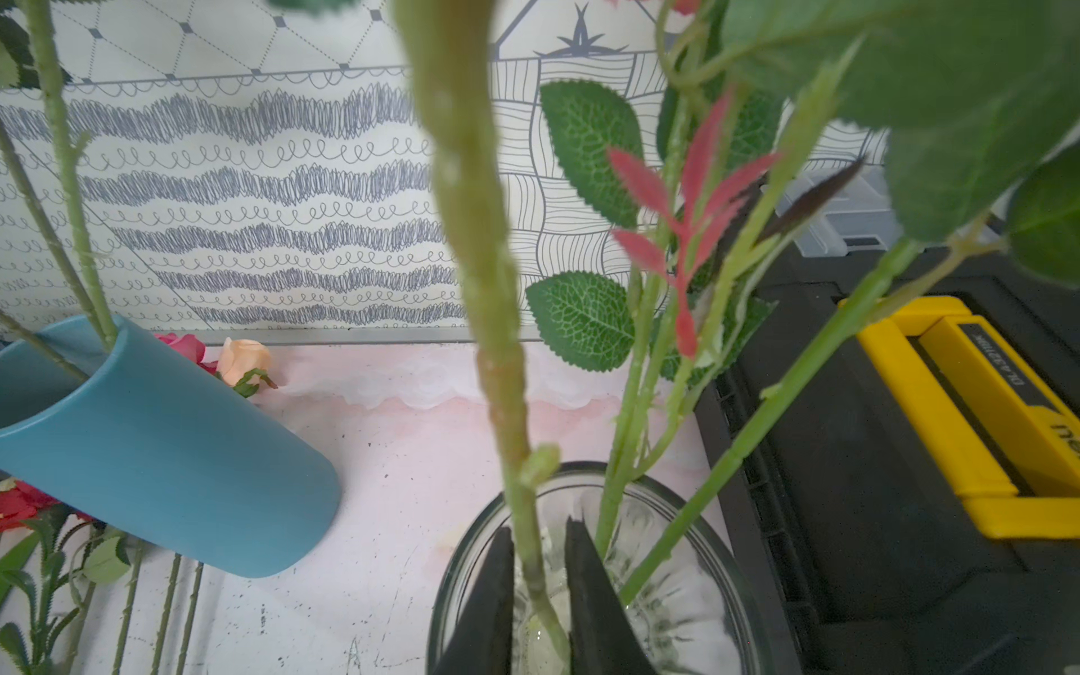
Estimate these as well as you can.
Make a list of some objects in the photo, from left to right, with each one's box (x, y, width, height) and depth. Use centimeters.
- blue vase: [0, 316, 340, 261], 19.8 cm
- peach flower: [218, 338, 54, 48], 39.0 cm
- clear glass vase: [427, 462, 344, 213], 12.1 cm

